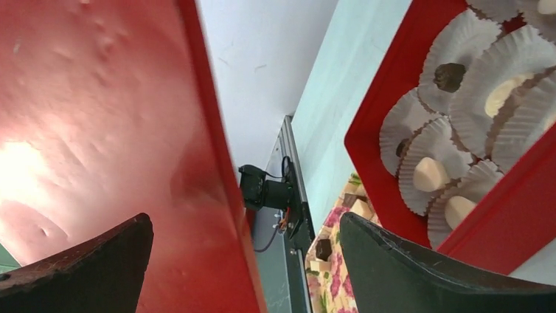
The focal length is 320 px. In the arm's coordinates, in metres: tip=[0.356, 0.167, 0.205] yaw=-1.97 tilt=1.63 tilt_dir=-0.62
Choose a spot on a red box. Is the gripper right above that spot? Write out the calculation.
Red box: pixel (506, 230)
Spot straight below the gripper: (244, 215)
Error right in the image: about 0.006 m
Error up in the image: about 0.025 m, after correcting for the viewing angle (in raw pixels, the point is below the landing spot)
Image right, in the arm's axes = (cos(yaw), sin(yaw)) = (cos(-1.97), sin(-1.97)) = (-0.389, -0.921)
Image up, in the arm's axes = (-sin(yaw), cos(yaw)) = (0.921, -0.389)
Move = error right * image right + error up * image up = 0.006 * (-0.389, -0.921) + 0.025 * (0.921, -0.389) = (0.021, -0.015) m
Target = tip + move = (0.356, 0.167) + (0.021, -0.015) = (0.377, 0.152) m
Distance to move = sqrt(0.021^2 + (-0.015)^2) = 0.026 m
Lined up (within 0.02 m)? 0.026 >= 0.02, so no
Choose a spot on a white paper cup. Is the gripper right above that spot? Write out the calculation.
White paper cup: pixel (467, 36)
Spot straight below the gripper: (244, 215)
Error right in the image: about 0.084 m
Error up in the image: about 0.195 m
Image right, in the arm's axes = (cos(yaw), sin(yaw)) = (cos(-1.97), sin(-1.97)) = (-0.389, -0.921)
Image up, in the arm's axes = (-sin(yaw), cos(yaw)) = (0.921, -0.389)
Move = error right * image right + error up * image up = 0.084 * (-0.389, -0.921) + 0.195 * (0.921, -0.389) = (0.147, -0.153) m
Target = tip + move = (0.356, 0.167) + (0.147, -0.153) = (0.503, 0.014) m
Distance to move = sqrt(0.147^2 + (-0.153)^2) = 0.212 m
Lined up (within 0.02 m)? 0.212 >= 0.02, so no
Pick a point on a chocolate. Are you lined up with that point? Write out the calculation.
Chocolate: pixel (450, 71)
Spot straight below the gripper: (244, 215)
Error right in the image: about 0.053 m
Error up in the image: about 0.186 m
Image right, in the arm's axes = (cos(yaw), sin(yaw)) = (cos(-1.97), sin(-1.97)) = (-0.389, -0.921)
Image up, in the arm's axes = (-sin(yaw), cos(yaw)) = (0.921, -0.389)
Move = error right * image right + error up * image up = 0.053 * (-0.389, -0.921) + 0.186 * (0.921, -0.389) = (0.151, -0.121) m
Target = tip + move = (0.356, 0.167) + (0.151, -0.121) = (0.507, 0.046) m
Distance to move = sqrt(0.151^2 + (-0.121)^2) = 0.193 m
Lined up (within 0.02 m)? 0.193 >= 0.02, so no
